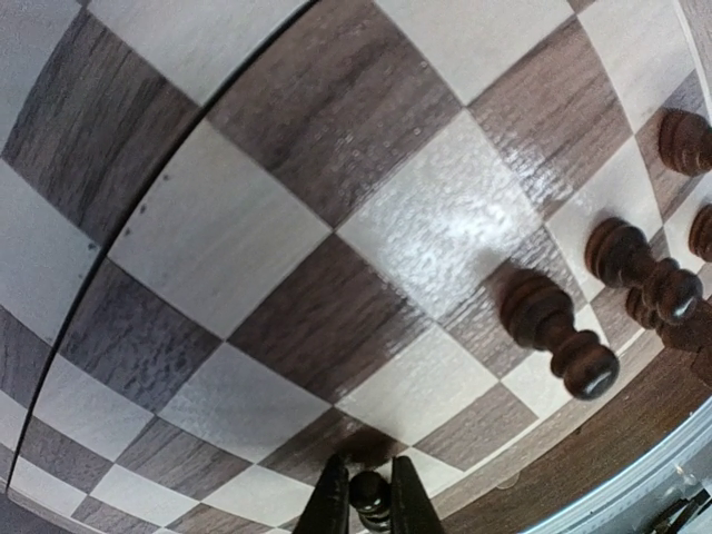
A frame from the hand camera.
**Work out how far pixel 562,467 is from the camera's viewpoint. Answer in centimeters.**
18.0 centimetres

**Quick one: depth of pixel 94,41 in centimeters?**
4.0 centimetres

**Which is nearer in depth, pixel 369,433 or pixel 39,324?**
Pixel 39,324

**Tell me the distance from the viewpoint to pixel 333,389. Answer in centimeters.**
8.0 centimetres

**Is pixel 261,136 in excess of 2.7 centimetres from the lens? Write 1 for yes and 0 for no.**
1

